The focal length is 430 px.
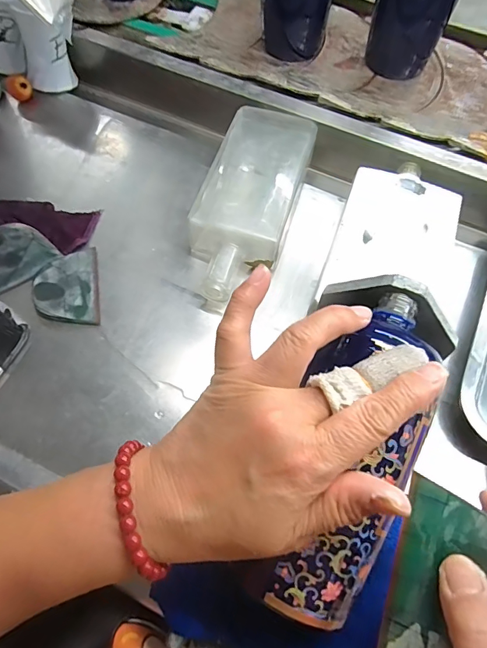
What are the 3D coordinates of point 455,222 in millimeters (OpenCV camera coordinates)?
(201, -96, 412)

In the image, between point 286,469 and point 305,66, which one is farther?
point 305,66

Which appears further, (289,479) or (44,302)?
(44,302)

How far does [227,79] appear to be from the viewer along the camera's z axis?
0.49 metres

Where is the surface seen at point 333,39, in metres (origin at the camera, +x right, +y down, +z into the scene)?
(0.114, -0.363, 0.552)

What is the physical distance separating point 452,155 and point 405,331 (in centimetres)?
28.0

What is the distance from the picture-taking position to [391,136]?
0.47m

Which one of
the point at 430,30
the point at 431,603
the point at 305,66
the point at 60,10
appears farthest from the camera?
the point at 305,66

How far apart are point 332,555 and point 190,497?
3.30 inches

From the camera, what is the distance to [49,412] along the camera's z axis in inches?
14.16

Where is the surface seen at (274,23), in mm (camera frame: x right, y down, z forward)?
(36, -356, 514)

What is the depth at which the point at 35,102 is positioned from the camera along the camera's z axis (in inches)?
21.32

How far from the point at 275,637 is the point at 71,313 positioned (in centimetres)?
29.8

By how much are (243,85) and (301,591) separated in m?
0.49

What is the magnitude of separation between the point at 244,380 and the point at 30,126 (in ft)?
1.60

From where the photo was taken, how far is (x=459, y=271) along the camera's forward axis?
1.294 feet

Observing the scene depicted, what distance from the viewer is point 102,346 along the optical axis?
1.281 feet

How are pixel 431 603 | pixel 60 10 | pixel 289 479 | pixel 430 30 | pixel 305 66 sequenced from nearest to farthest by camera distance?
pixel 289 479 → pixel 431 603 → pixel 60 10 → pixel 430 30 → pixel 305 66

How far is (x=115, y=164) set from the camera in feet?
1.62

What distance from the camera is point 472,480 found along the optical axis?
0.37 meters

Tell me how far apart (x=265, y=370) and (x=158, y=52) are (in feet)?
1.59

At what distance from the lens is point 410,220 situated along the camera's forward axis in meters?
0.41

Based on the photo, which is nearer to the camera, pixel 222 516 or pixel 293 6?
pixel 222 516
